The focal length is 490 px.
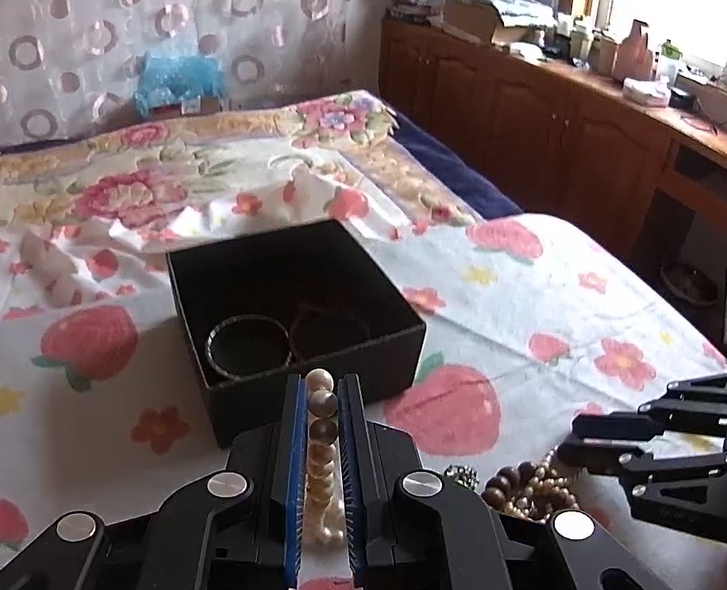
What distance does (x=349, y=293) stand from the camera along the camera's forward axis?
35.1cm

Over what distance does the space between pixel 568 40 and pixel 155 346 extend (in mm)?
1904

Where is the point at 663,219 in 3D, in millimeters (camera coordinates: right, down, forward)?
(941, -220, 1306)

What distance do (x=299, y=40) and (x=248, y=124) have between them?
35.09 inches

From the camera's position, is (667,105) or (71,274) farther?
(667,105)

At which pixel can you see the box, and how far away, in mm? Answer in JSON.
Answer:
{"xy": [297, 320], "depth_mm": 345}

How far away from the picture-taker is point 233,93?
196.3cm

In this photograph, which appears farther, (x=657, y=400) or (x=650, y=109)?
(x=650, y=109)

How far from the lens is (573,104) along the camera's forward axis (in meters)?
1.364

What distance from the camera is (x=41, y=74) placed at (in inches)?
58.66

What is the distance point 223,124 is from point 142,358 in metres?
1.149

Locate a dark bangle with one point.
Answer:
(247, 346)

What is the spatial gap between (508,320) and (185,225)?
0.699m

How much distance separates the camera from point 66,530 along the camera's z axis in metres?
0.061

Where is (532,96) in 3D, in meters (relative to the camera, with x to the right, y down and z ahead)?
(0.588, -0.667, 1.501)

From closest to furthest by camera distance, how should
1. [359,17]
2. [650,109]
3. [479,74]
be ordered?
[650,109] < [479,74] < [359,17]

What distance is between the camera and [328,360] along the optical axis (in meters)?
0.251

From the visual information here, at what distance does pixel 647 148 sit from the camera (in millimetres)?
1178

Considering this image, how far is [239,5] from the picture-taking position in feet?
5.726
